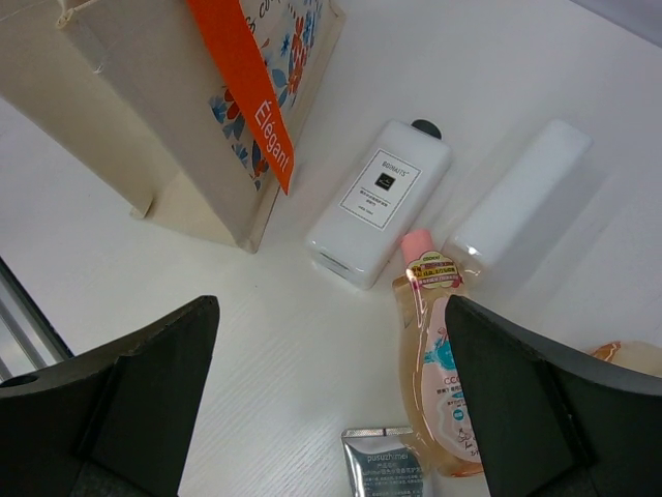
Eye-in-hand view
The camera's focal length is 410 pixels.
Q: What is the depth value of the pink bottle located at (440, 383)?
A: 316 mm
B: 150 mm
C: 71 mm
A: A
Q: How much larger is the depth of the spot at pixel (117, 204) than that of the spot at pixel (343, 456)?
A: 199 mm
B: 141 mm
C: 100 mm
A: C
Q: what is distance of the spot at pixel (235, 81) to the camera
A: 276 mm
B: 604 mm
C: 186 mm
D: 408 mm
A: A
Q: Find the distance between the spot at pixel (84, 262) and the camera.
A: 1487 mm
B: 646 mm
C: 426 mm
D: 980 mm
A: C
